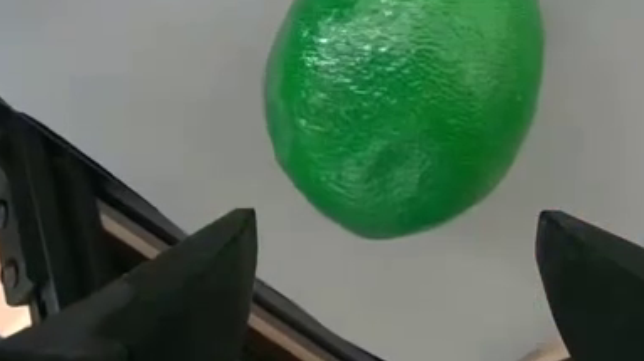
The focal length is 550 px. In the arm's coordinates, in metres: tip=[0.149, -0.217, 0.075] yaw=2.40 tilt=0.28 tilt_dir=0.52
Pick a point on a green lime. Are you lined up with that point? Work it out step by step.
Green lime: at (404, 73)
Going straight down, the gripper lands at: (400, 190)
Offset right in the image ≈ 0.000 m
Offset up in the image ≈ 0.027 m
Image right, in the arm's axes = (cos(yaw), sin(yaw)) = (cos(2.40), sin(2.40)) = (-0.737, 0.675)
Image up, in the arm's axes = (-sin(yaw), cos(yaw)) = (-0.675, -0.737)
Move = offset right * image right + offset up * image up = 0.000 * (-0.737, 0.675) + 0.027 * (-0.675, -0.737) = (-0.018, -0.020) m
New position = tip + move = (0.149, -0.217) + (-0.018, -0.020) = (0.131, -0.237) m
Length of the move = sqrt((-0.018)^2 + (-0.020)^2) = 0.027 m
Lined up (within 0.02 m)? 0.027 >= 0.02, so no
